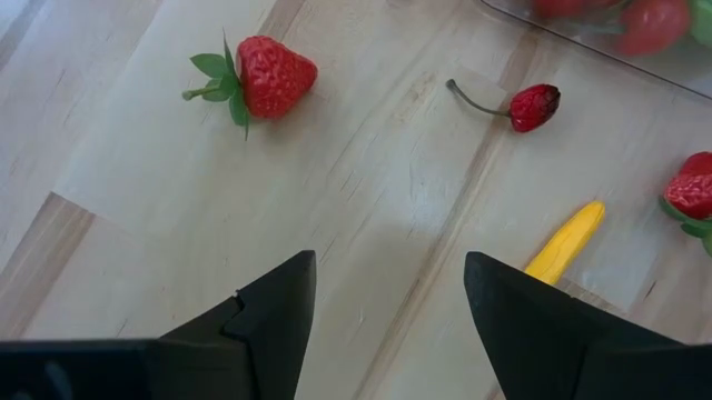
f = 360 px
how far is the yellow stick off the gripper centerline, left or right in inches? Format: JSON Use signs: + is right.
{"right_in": 3.3}
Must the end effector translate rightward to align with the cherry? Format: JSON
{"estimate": true}
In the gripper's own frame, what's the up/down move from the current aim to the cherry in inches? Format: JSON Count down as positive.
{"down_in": -1.7}
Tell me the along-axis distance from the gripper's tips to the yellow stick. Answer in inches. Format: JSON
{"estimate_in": 2.1}
